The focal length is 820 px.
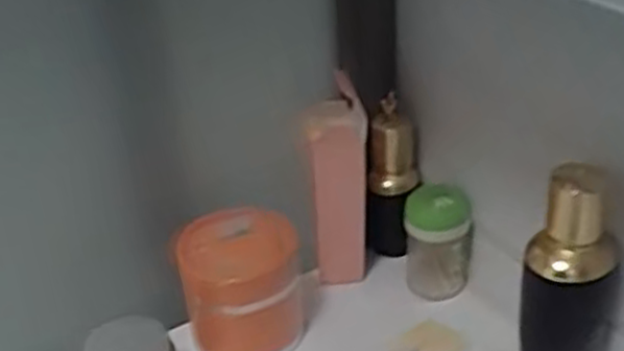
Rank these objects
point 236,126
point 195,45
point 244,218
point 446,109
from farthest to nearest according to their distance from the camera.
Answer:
point 446,109
point 244,218
point 236,126
point 195,45

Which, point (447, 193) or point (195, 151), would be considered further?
point (447, 193)

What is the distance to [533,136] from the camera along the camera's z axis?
2.293 ft

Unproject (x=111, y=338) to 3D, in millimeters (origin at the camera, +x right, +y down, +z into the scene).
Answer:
(-139, 113, 560)

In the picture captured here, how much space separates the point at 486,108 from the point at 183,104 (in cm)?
29.7

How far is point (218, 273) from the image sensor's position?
0.566 metres

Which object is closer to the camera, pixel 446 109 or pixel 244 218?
pixel 244 218

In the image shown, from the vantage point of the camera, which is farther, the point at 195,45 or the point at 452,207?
the point at 452,207

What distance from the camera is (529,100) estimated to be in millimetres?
672

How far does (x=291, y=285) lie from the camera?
0.566 m

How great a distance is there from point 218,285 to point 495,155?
0.280m

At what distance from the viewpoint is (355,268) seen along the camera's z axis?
66.9 cm

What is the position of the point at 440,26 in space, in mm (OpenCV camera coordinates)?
(92, -106, 584)

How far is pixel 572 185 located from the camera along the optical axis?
18.12 inches

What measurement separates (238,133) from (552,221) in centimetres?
20.5

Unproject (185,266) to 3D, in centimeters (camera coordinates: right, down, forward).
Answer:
(-9.0, 6.5, 57.4)

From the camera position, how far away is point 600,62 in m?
0.660

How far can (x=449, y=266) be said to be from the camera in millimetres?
618

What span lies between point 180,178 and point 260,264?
0.278ft

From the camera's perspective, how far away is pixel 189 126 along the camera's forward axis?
49.7 cm

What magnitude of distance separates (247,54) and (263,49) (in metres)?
0.010

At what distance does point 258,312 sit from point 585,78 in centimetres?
33.2

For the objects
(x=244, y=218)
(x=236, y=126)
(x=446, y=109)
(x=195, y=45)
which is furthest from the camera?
(x=446, y=109)
